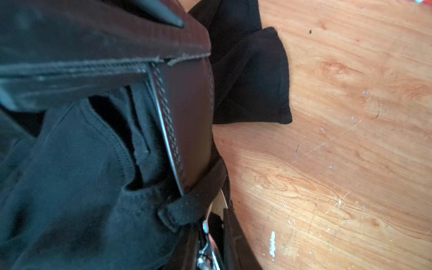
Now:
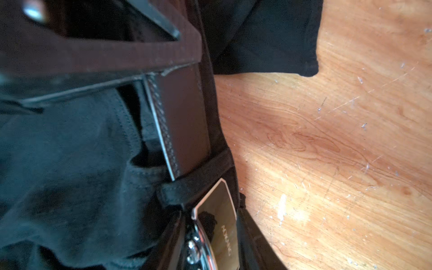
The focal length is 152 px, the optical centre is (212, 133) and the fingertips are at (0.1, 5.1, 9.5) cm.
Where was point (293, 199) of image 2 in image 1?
[282, 235]
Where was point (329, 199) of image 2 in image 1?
[312, 233]
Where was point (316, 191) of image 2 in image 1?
[300, 227]
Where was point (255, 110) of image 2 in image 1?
[243, 157]
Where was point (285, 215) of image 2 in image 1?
[276, 252]
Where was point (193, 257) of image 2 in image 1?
out of view
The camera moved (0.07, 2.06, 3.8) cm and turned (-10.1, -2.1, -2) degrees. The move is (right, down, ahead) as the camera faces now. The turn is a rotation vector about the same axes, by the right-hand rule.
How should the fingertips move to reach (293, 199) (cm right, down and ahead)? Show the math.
Same point in image 1: (282, 235)
Lens distortion: small
With the camera's turn undone = (282, 235) rotated by (10.1, 2.1, 2) degrees = (279, 203)
Parallax in x = 279 − 293 = -14 px
Pixels from centre = 279 − 212 = 67 px
Depth = (focal length × move right − pixels from centre × move ahead) / parallax = (152 × 0.07 − 67 × 3.8) / (-14) = (10.64 − 254.6) / (-14) = -243.96 / (-14) = 17.4 cm
Right of the camera ≈ 9.4 cm
Down from the camera ≈ 7.1 cm
Offset = (right, down, depth) − fingertips = (9.4, 7.1, 17.4) − (0.1, 5.1, 9.5) = (9.3, 2.0, 7.9) cm
If I closed now, would that point be between the fingertips? no
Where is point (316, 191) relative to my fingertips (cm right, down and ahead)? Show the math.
Same point in image 1: (300, 227)
Lens distortion: small
With the camera's turn undone = (300, 227) rotated by (10.1, 2.1, 2) degrees = (297, 198)
Parallax in x = 297 − 316 = -19 px
Pixels from centre = 297 − 212 = 85 px
Depth = (focal length × move right − pixels from centre × move ahead) / parallax = (152 × 0.07 − 85 × 3.8) / (-19) = (10.64 − 323) / (-19) = -312.36 / (-19) = 16.4 cm
Right of the camera ≈ 11.3 cm
Down from the camera ≈ 5.9 cm
Offset = (right, down, depth) − fingertips = (11.3, 5.9, 16.4) − (0.1, 5.1, 9.5) = (11.2, 0.8, 6.9) cm
If I closed now, would that point be between the fingertips? no
